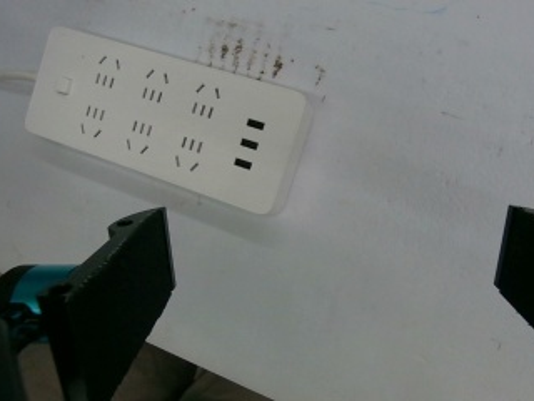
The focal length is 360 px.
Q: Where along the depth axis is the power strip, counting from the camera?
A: approximately 25.8 centimeters
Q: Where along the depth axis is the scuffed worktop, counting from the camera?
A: approximately 24.6 centimeters
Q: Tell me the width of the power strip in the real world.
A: approximately 8.6 centimeters
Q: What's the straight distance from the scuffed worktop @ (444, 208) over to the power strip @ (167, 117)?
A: approximately 20.3 centimeters
